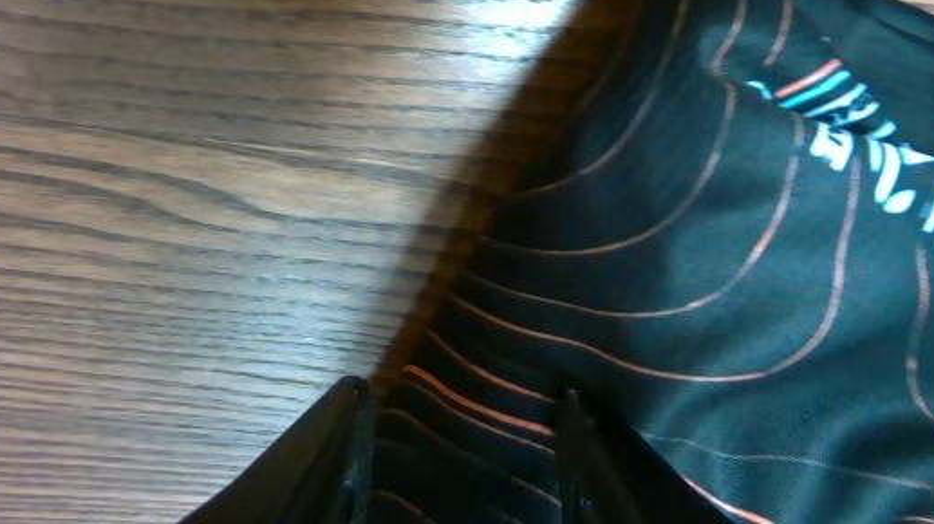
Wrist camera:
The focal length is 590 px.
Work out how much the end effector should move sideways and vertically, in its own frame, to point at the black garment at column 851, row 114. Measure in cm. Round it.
The gripper should go 7cm right and 4cm up.
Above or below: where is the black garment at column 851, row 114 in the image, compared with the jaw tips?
The black garment at column 851, row 114 appears above the jaw tips in the image.
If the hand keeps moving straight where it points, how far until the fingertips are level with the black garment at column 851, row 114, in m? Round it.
0.03m from the fingertips.
